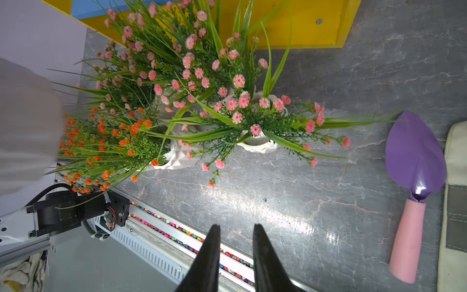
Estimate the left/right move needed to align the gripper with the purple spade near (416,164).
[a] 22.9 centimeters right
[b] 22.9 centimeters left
a
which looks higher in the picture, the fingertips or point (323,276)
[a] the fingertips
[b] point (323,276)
a
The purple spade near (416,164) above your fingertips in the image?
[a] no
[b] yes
b
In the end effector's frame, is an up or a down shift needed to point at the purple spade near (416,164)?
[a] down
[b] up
a
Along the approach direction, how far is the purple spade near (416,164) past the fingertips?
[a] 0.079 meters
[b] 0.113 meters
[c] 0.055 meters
b
